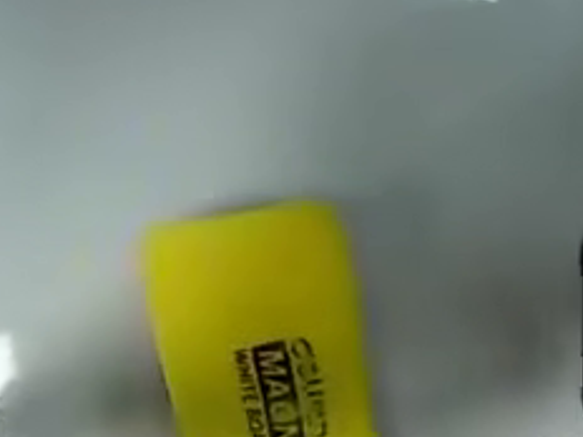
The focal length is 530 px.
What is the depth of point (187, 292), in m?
0.126
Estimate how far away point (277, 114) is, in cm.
15.3
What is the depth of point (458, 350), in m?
0.156
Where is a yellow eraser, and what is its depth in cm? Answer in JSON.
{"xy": [252, 287], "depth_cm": 12.6}
